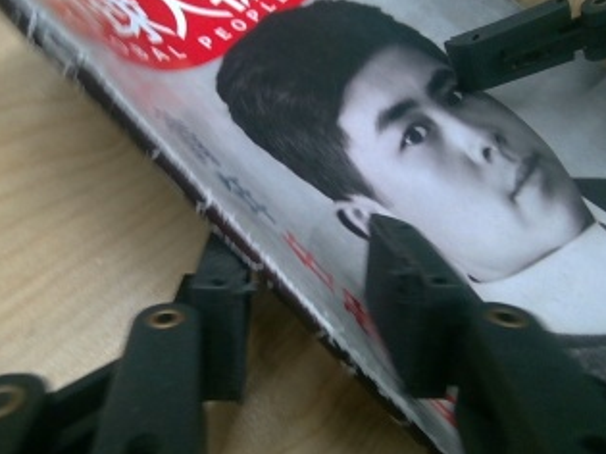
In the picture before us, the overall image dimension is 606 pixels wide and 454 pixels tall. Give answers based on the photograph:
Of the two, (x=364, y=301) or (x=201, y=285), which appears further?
(x=364, y=301)

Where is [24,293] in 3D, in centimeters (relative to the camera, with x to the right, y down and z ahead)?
(-7.5, 1.8, 10.5)

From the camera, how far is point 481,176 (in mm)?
148

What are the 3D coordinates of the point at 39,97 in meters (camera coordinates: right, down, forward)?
(-0.090, -0.044, 0.134)

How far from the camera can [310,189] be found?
0.405 feet

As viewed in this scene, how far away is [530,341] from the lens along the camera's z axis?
0.064m

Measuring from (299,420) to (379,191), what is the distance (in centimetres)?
7.0

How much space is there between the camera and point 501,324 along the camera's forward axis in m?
0.068

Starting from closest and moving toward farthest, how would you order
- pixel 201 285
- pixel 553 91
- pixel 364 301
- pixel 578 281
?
pixel 201 285 → pixel 364 301 → pixel 578 281 → pixel 553 91

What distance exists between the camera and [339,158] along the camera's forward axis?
5.31 inches

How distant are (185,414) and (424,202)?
0.104m

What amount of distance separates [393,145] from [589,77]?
0.109m

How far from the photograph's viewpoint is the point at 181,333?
0.207 ft

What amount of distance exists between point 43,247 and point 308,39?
12.4 cm

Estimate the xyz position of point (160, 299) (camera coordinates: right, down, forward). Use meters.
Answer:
(-0.040, 0.020, 0.113)

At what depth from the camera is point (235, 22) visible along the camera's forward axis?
16.3 centimetres

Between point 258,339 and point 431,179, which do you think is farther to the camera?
point 431,179

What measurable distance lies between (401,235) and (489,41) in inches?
3.79

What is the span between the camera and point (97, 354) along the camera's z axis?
0.103 m

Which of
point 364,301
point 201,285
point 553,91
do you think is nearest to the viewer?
point 201,285

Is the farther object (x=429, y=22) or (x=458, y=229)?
(x=429, y=22)

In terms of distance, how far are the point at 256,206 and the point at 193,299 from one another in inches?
1.52

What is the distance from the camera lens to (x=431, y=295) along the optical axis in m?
0.075
